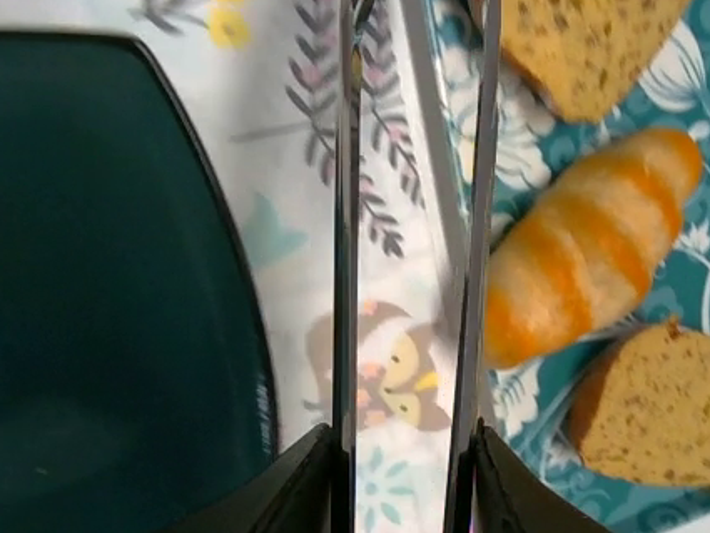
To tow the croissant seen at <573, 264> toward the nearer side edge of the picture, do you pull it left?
no
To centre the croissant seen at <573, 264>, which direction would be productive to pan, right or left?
right
